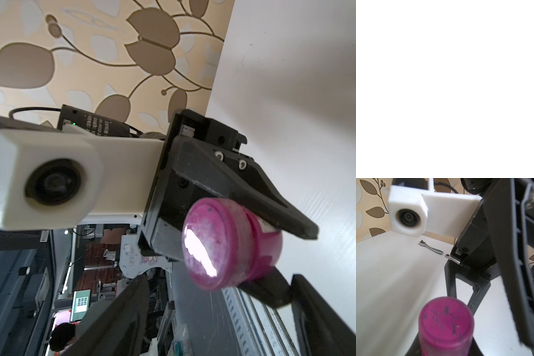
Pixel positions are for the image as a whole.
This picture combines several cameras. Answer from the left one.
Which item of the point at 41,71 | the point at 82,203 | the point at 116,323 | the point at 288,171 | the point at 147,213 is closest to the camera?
the point at 116,323

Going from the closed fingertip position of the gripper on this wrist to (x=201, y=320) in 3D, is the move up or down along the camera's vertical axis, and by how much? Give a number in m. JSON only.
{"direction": "down", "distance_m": 0.294}

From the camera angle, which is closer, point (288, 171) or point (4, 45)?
point (288, 171)

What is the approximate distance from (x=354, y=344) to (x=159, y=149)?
5.08 inches

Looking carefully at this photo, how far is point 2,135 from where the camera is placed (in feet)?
0.314

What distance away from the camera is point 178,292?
71.7 cm

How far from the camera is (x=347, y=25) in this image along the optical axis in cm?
18.7

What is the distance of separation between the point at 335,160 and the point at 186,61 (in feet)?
1.721

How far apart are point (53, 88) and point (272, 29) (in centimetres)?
57.1

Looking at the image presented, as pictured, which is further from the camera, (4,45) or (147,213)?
(4,45)

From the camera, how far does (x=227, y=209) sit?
0.080 m

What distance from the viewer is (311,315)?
7.0 centimetres

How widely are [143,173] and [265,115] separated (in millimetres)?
261

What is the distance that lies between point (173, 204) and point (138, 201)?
0.028m

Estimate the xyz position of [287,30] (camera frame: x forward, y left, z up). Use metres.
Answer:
(0.275, -0.167, 0.211)

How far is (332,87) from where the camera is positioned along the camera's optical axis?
0.659 ft

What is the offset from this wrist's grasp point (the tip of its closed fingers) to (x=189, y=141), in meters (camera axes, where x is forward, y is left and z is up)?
(0.022, 0.011, 0.069)

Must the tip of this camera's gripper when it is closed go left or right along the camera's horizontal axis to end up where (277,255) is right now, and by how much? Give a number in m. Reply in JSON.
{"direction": "right", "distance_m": 0.026}

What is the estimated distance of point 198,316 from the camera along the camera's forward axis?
53.6 centimetres

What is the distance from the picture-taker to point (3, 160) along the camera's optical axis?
0.096 meters

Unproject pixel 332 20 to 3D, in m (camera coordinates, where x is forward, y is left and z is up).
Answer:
(0.205, -0.183, 0.176)

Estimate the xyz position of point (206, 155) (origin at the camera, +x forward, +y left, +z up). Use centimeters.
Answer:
(10.7, -1.6, 1.2)

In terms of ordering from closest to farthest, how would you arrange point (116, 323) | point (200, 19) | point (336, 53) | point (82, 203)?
point (116, 323) → point (82, 203) → point (336, 53) → point (200, 19)

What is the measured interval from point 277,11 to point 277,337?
47.0 centimetres

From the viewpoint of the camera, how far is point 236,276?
7.6cm

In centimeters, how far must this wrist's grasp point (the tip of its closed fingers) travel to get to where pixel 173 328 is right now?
81.0
